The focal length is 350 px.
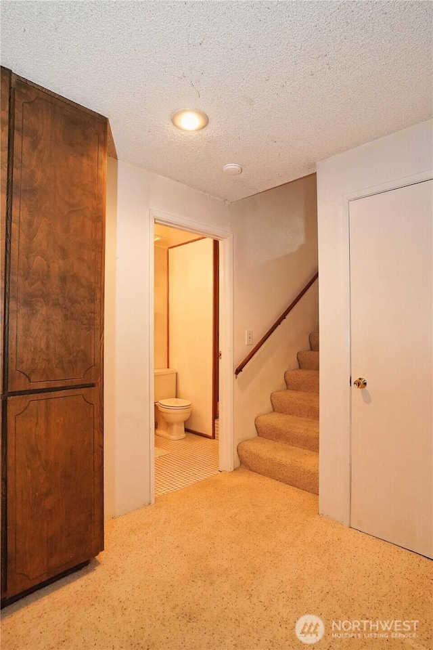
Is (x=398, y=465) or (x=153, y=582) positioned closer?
(x=153, y=582)

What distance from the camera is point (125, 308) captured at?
236cm

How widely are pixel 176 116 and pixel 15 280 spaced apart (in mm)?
1172

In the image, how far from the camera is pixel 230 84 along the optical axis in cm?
163

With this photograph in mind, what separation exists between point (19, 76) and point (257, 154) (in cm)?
133

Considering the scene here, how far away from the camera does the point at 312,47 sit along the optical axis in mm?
1432

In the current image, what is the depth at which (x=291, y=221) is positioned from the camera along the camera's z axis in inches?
152

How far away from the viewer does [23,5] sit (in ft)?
4.09

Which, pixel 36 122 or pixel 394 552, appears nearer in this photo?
pixel 36 122

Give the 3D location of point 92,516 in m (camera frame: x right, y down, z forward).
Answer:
(-0.62, 0.96, 1.77)

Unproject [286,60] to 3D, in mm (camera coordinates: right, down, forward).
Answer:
(297, -1120, 1496)

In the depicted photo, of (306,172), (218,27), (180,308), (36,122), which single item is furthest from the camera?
(180,308)

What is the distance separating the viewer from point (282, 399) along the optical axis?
345cm

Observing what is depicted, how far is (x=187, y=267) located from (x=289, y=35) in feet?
10.3

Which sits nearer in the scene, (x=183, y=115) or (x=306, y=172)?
(x=183, y=115)

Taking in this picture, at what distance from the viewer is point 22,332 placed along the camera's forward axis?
1542mm

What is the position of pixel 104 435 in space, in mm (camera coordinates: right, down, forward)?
(-702, 693, 2211)

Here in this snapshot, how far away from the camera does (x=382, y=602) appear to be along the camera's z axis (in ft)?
5.13

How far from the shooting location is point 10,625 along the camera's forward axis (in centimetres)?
143

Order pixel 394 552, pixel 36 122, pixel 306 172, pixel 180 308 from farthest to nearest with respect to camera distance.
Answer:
pixel 180 308 → pixel 306 172 → pixel 394 552 → pixel 36 122

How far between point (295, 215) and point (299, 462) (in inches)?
102

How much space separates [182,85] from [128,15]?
40 cm

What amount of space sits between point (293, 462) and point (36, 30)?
9.50ft
